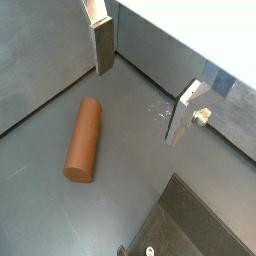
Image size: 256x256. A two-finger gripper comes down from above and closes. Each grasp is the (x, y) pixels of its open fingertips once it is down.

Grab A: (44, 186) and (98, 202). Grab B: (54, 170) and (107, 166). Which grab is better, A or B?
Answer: B

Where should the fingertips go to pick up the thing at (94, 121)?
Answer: [[68, 136], [107, 147]]

